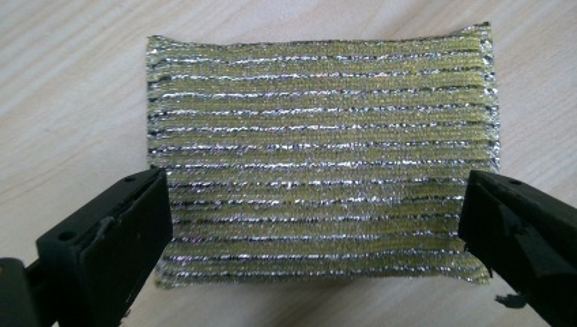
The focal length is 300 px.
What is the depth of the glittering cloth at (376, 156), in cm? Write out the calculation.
Actual span ≈ 13.7 cm
Edges: (155, 166), (497, 152)
Span in pixels = √((497 − 155)² + (166 − 152)²) = 342 px
Depth = focal length × actual span / span in pixels = 300 × 13.7 / 342 = 12.0 cm
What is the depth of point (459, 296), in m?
0.119
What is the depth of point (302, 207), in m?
0.116
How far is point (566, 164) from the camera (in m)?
0.118
